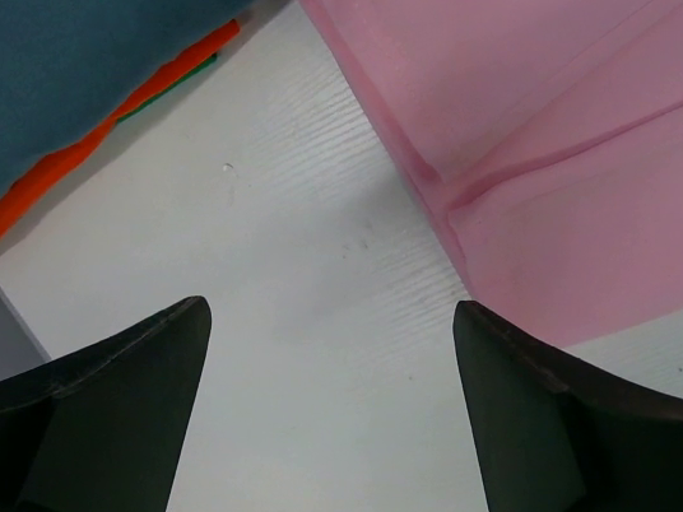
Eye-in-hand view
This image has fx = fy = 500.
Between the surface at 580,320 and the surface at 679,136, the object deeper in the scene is the surface at 580,320.
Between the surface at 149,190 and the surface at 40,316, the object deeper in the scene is the surface at 40,316.
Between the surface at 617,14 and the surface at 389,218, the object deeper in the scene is the surface at 389,218.
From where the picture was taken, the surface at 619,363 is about twenty-five centimetres away.
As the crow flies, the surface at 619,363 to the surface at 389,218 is fourteen centimetres.
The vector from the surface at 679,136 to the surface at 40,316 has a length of thirty-eight centimetres.
